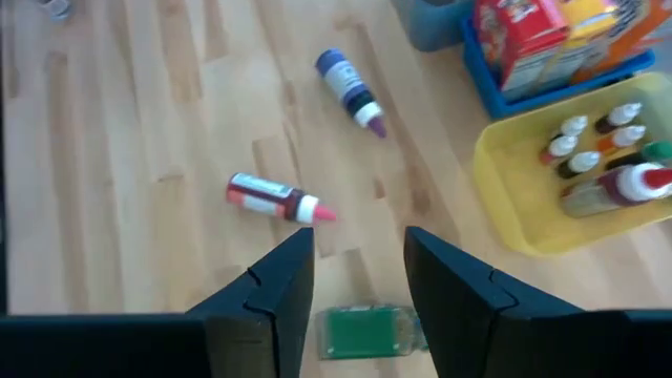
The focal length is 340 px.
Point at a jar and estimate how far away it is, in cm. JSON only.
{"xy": [368, 331], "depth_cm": 30.5}
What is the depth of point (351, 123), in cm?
40.3
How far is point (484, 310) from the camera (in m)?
0.062
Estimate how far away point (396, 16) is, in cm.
43.0
